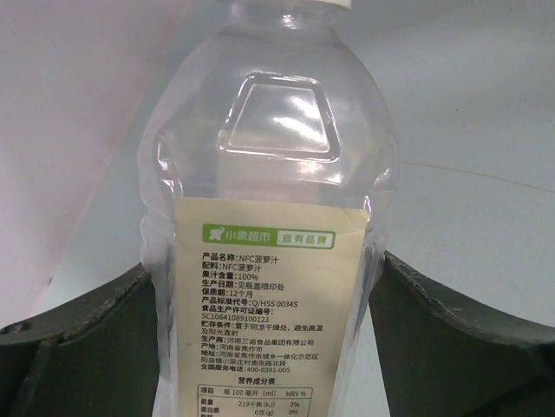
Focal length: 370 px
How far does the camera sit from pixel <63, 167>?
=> Roughly 0.60m.
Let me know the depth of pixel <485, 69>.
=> Roughly 0.31m.
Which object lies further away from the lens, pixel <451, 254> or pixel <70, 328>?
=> Pixel <451, 254>.
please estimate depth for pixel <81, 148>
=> Roughly 0.61m.
